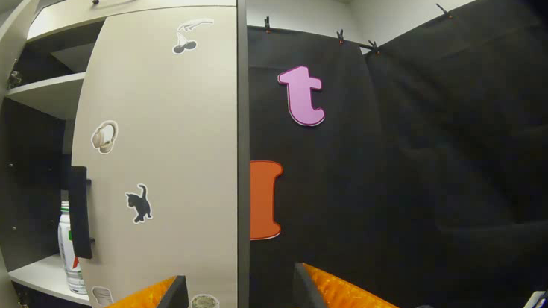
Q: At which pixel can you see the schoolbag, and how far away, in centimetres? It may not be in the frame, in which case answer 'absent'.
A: absent
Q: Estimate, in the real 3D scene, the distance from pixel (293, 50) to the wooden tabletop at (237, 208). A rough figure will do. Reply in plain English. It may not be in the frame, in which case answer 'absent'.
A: absent
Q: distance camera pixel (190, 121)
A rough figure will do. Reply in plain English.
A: The camera is separated from pixel (190, 121) by 31 cm.
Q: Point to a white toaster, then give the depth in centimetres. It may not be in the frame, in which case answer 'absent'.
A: absent
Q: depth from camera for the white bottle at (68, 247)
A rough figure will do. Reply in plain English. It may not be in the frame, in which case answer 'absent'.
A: In this image, the depth of the white bottle at (68, 247) is roughly 23 cm.
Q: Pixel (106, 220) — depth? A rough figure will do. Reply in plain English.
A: From the viewpoint of this photo, pixel (106, 220) is 24 cm away.
